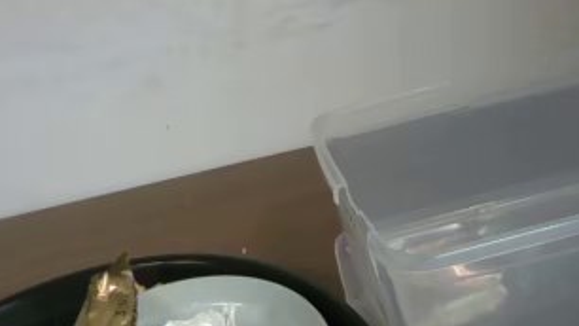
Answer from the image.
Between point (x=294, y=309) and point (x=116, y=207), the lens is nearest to point (x=294, y=309).
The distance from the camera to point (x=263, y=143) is six hundred thirty-eight millimetres.
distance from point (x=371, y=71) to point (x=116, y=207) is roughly two hundred eighty-six millimetres
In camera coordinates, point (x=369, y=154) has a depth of four hundred thirteen millimetres.
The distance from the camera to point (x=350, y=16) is five hundred ninety-eight millimetres.
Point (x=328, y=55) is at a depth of six hundred eleven millimetres.
